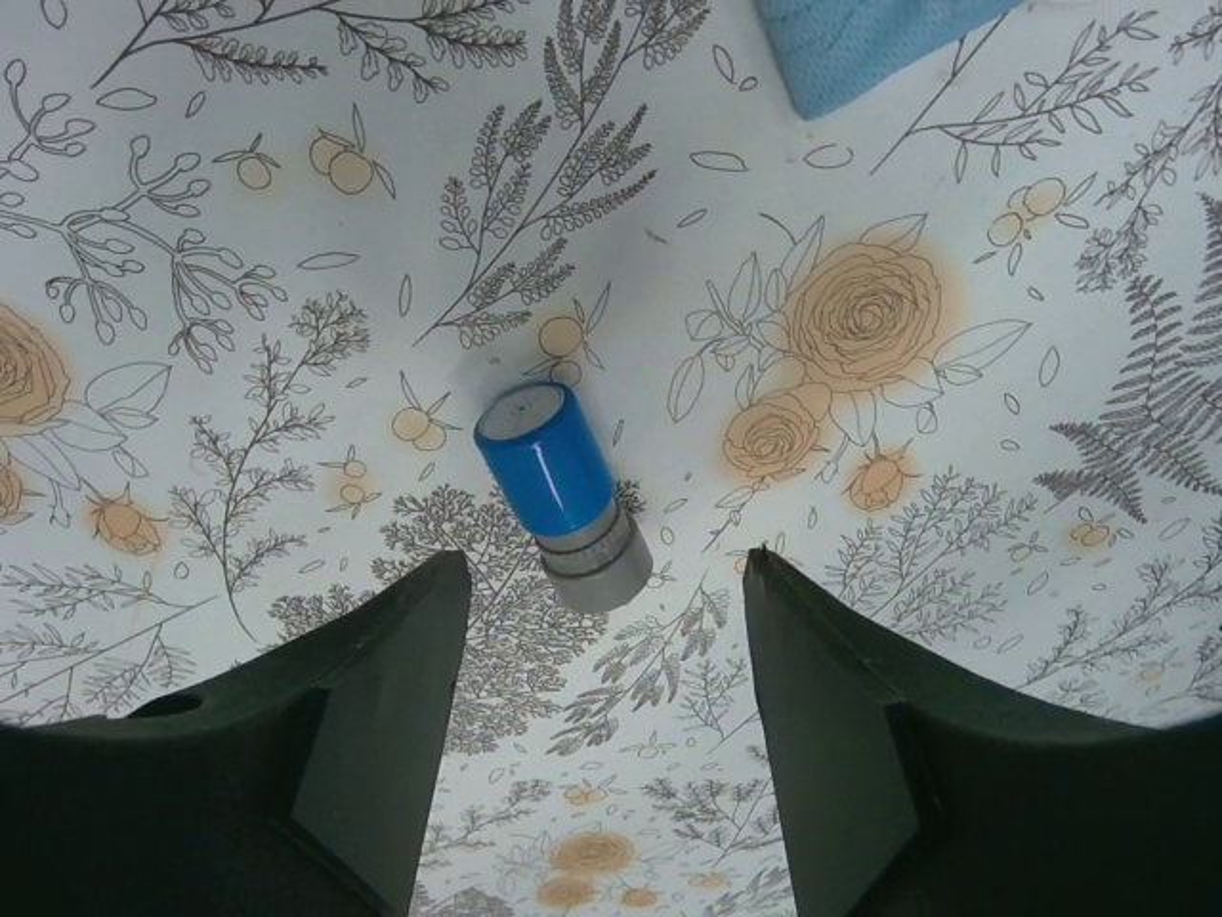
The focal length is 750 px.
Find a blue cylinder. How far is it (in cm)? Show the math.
Pixel: (537, 444)
Edge pixels: (513, 391), (575, 530)
Span in pixels = sqrt((575 - 513)^2 + (530 - 391)^2) = 152 px
True span ≈ 3.9 cm
Distance from the camera = focal length * true span / span in pixels = 750 * 3.9 / 152 = 19.2 cm
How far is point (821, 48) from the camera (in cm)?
14.4
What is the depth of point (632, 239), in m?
0.18
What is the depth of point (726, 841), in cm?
35.3
